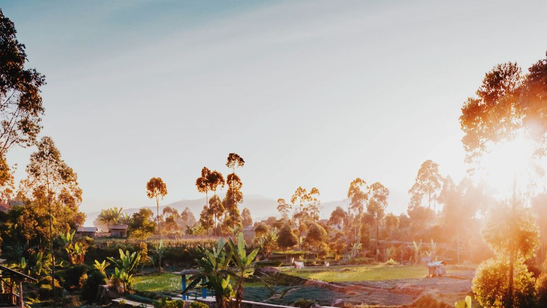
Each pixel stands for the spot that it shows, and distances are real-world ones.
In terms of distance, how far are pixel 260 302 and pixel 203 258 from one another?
5.21m

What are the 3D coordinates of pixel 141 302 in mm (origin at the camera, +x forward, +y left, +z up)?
(26310, 8242, -9290)

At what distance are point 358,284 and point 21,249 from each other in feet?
114

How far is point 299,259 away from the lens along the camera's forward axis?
55713 mm

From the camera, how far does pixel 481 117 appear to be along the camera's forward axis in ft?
53.3

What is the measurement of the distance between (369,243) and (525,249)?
54161mm

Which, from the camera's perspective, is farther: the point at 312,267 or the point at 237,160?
the point at 237,160

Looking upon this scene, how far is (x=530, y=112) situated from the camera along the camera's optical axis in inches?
574

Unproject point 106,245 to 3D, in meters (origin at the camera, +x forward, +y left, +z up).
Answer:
(55.18, 21.95, -12.03)

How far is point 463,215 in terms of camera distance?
2272 inches

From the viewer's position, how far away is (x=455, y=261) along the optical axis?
5337 centimetres

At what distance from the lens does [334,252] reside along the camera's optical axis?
61.1m

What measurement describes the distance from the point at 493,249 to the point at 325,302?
11.4 metres

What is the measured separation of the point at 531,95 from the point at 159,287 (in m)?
31.3

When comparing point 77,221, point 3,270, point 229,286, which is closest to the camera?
point 3,270

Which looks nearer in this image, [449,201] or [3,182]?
[3,182]

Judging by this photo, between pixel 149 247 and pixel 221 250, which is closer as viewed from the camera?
pixel 221 250

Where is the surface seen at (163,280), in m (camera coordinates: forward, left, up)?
(40.74, 10.64, -12.26)

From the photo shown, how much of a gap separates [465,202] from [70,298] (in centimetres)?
4889

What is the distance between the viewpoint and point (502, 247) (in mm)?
14511

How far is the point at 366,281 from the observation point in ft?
108

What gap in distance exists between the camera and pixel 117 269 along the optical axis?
3169cm

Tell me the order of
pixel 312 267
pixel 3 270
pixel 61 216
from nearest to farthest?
pixel 3 270
pixel 61 216
pixel 312 267
